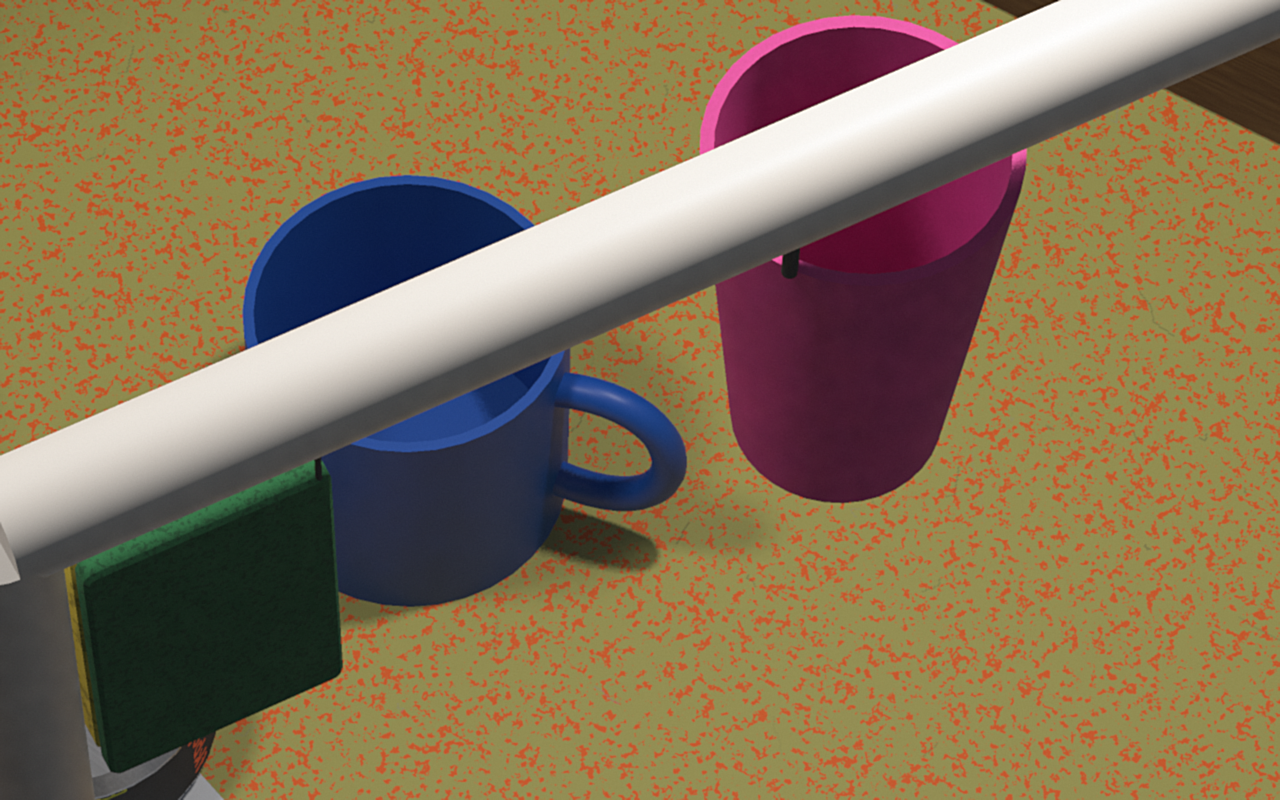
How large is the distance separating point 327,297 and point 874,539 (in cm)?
17.0

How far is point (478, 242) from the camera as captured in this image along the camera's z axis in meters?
1.53

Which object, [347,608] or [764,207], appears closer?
[764,207]

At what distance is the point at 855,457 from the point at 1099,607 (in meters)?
0.34

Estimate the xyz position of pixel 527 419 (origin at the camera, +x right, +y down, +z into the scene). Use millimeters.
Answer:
(-30, 5, 1482)

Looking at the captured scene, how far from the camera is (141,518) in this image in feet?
3.51

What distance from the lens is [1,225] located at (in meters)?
1.60

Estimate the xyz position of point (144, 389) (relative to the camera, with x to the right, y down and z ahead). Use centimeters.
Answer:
(-14.3, -0.3, 157.5)

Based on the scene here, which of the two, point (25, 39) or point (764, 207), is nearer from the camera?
point (764, 207)

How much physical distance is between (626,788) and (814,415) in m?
0.33

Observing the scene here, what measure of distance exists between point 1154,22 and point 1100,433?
0.46 m

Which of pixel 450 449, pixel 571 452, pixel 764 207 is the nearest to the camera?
pixel 764 207

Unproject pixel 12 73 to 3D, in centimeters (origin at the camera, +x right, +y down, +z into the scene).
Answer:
(-18.7, -9.7, 163.2)

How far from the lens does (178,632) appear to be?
113.9 centimetres

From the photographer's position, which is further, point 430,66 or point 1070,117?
point 430,66

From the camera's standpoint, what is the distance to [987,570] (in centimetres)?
155.0

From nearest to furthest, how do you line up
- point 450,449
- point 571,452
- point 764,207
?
point 764,207 < point 450,449 < point 571,452

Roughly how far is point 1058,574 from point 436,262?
19.7 cm

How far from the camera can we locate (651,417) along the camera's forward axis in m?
1.49

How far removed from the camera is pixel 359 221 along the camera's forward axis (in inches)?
60.01

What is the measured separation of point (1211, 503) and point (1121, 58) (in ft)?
1.49

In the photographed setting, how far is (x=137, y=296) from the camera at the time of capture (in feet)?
5.22

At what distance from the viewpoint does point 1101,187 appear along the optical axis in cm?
161.9
